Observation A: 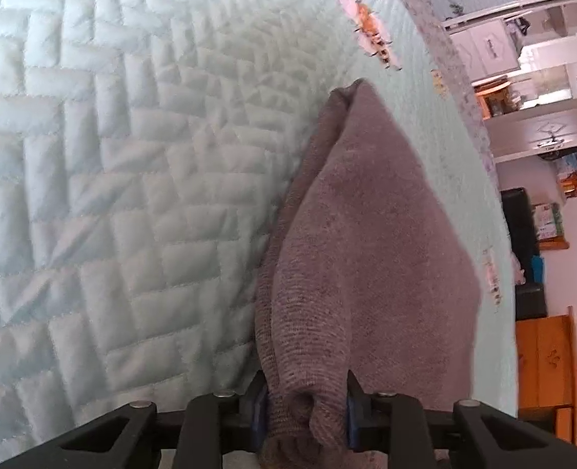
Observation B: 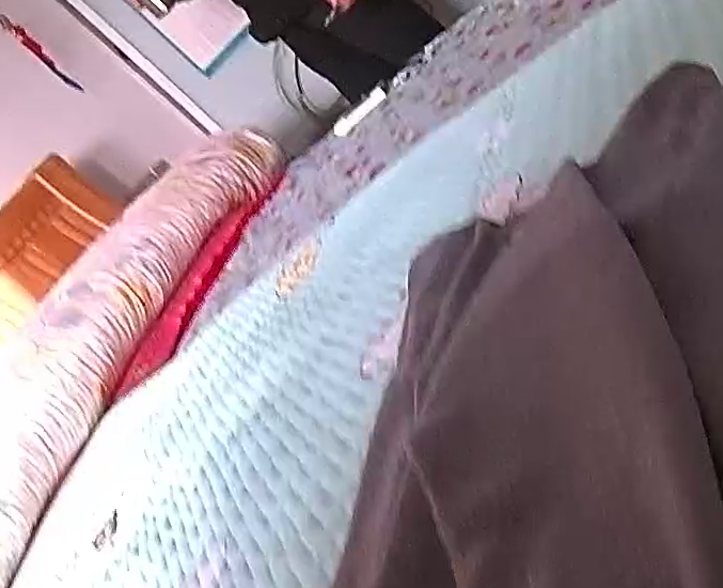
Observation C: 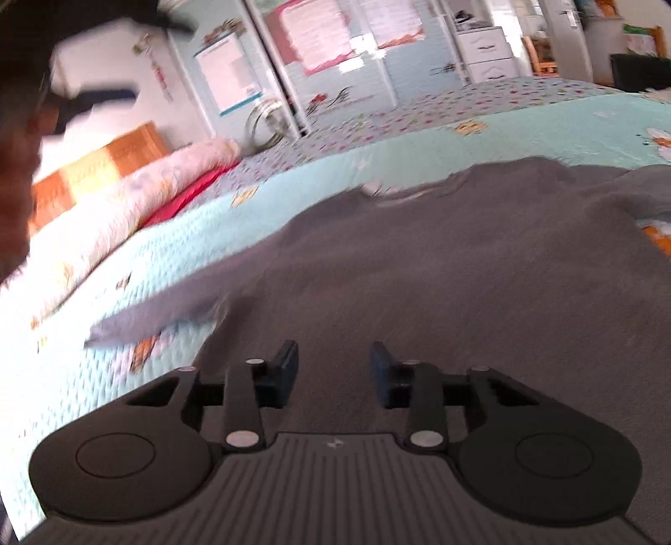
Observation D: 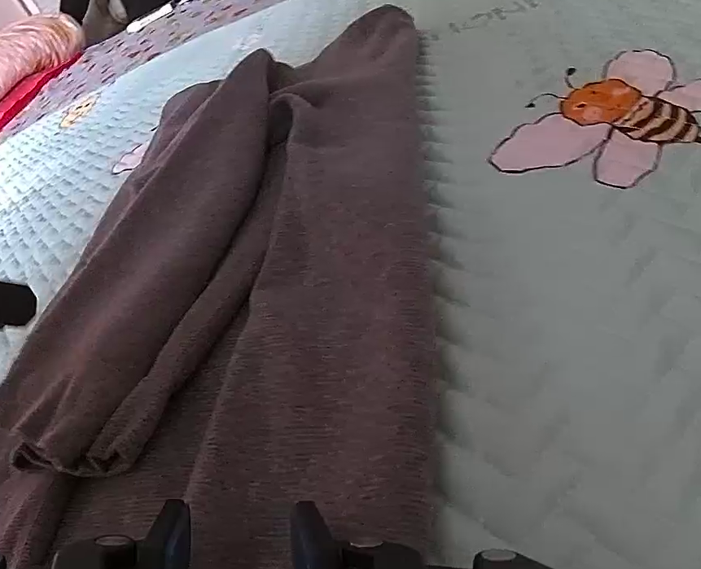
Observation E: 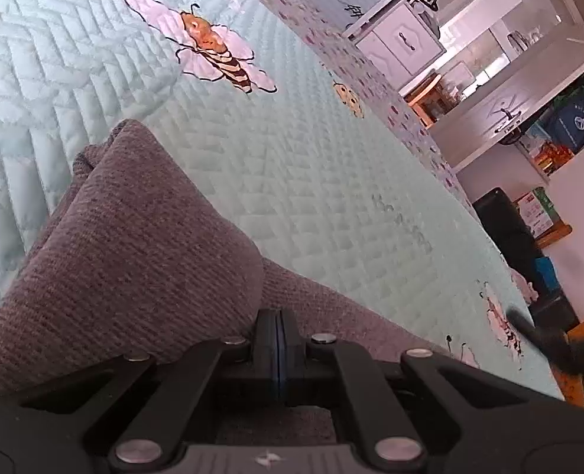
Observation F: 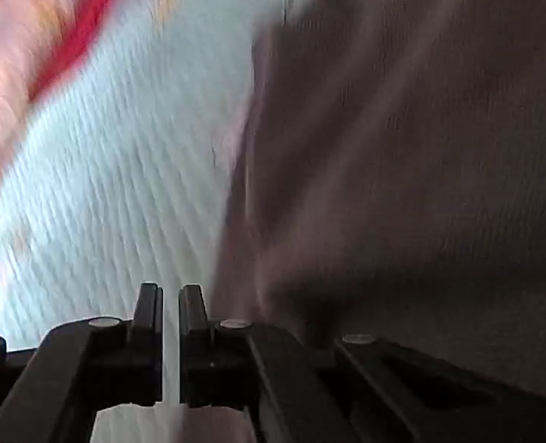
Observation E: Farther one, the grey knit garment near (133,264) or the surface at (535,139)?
the surface at (535,139)
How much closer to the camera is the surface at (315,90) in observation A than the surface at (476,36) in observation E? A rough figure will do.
88 inches
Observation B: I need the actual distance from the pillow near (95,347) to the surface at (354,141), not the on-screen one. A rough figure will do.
roughly 21 inches
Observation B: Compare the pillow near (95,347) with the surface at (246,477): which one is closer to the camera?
the surface at (246,477)
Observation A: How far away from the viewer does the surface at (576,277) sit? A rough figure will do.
roughly 68 inches
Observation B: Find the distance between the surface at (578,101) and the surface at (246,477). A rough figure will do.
roughly 14 inches
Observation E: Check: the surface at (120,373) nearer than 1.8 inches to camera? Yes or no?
no
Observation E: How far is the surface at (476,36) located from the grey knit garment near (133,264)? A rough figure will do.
roughly 120 inches
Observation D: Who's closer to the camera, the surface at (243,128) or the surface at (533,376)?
the surface at (533,376)
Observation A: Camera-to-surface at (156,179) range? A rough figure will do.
roughly 6 inches
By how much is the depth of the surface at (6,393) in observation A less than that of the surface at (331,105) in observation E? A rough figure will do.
20 inches
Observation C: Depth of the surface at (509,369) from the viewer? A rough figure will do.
roughly 6 inches
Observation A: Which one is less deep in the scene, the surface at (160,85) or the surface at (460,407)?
the surface at (460,407)
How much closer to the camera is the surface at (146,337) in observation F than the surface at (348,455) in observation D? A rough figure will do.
3 inches
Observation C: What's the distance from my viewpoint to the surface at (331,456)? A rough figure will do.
roughly 2 inches
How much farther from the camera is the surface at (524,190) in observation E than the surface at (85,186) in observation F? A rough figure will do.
68 inches
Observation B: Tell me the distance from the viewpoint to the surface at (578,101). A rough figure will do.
roughly 22 inches
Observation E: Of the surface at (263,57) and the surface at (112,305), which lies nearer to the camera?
the surface at (112,305)
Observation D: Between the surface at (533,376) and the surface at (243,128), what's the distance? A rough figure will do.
roughly 9 inches
